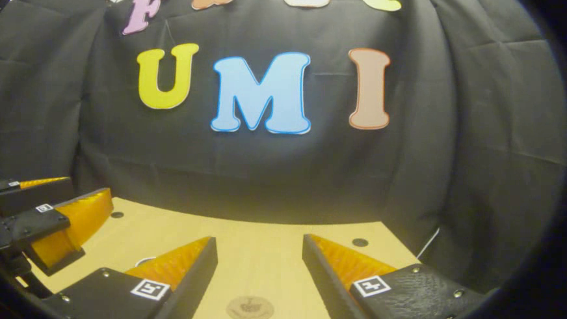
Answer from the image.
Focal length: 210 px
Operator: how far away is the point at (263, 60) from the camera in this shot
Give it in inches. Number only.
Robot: 25.9
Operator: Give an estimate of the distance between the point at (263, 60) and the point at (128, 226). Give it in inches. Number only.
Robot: 31.9
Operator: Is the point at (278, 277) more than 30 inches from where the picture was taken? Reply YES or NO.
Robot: NO
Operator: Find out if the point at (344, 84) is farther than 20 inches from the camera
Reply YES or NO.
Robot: YES
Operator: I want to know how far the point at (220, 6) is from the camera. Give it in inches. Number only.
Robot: 25.3
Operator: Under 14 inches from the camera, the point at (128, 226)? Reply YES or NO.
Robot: NO
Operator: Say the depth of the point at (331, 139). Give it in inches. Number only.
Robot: 25.9
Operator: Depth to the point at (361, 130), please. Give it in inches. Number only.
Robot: 25.3
